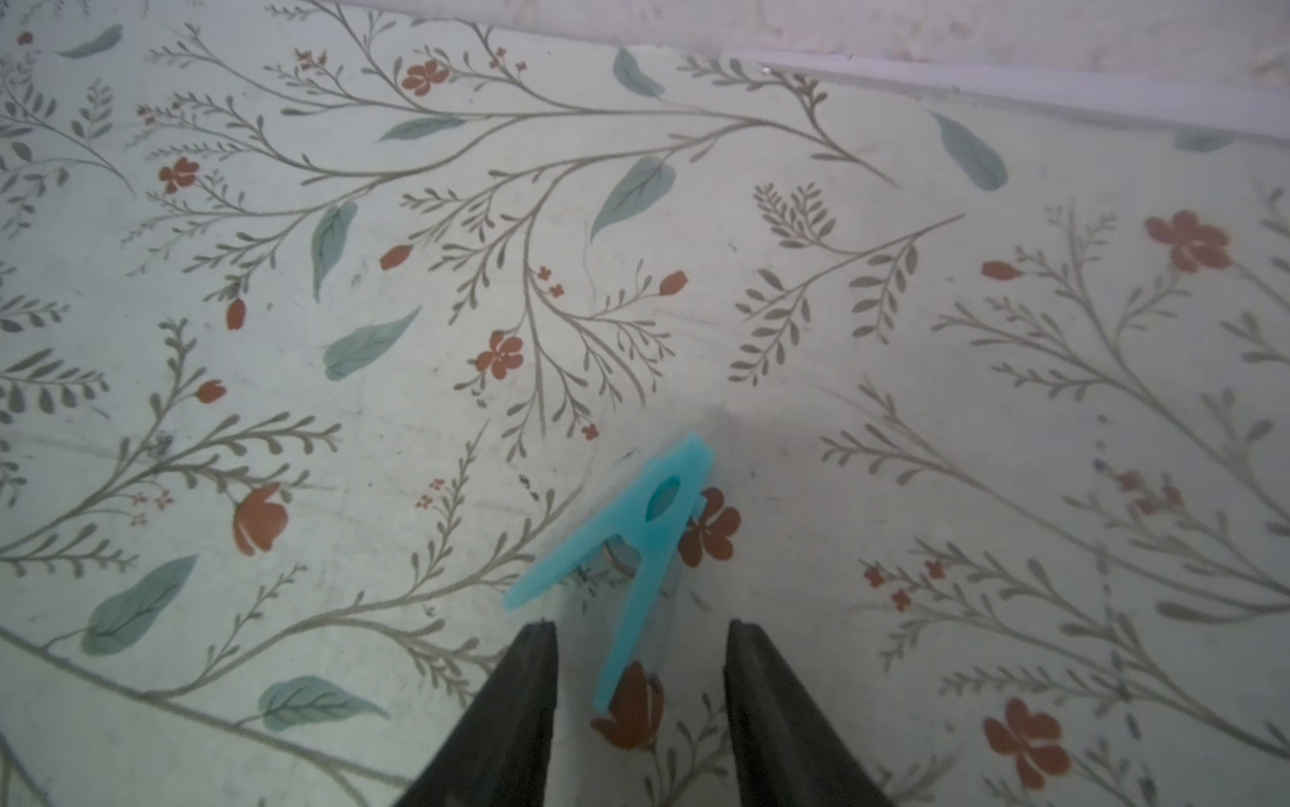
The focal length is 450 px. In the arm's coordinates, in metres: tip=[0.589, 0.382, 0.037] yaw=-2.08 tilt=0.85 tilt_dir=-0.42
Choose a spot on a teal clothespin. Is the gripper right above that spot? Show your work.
Teal clothespin: at (643, 532)
Spot straight below the gripper: (645, 650)
Error right in the picture ≈ 0.001 m
Error up in the picture ≈ 0.022 m
Picture right, in the arm's axes = (cos(yaw), sin(yaw)) = (cos(-2.08), sin(-2.08)) = (-0.487, -0.873)
Picture up, in the arm's axes = (-sin(yaw), cos(yaw)) = (0.873, -0.487)
Move = error right * picture right + error up * picture up = 0.001 * (-0.487, -0.873) + 0.022 * (0.873, -0.487) = (0.019, -0.012) m
Target = tip + move = (0.589, 0.382) + (0.019, -0.012) = (0.608, 0.370) m
Distance to move = sqrt(0.019^2 + (-0.012)^2) = 0.022 m
Lined up (within 0.02 m)? 0.022 >= 0.02, so no
